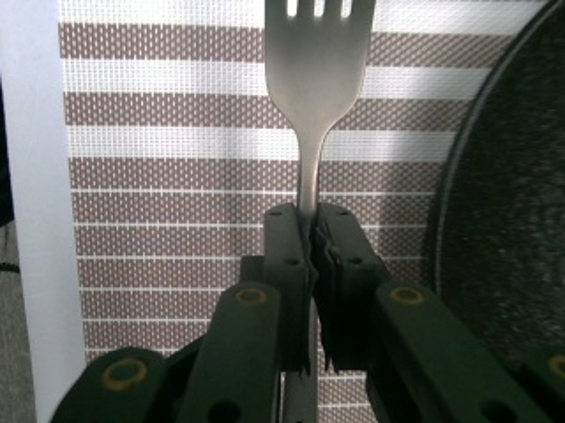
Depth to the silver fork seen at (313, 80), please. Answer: 9.5 centimeters
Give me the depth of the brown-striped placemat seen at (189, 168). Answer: 14.1 centimeters
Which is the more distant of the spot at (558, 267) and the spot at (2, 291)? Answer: the spot at (2, 291)
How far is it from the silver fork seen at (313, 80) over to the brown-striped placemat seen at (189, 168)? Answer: 6.5 centimeters
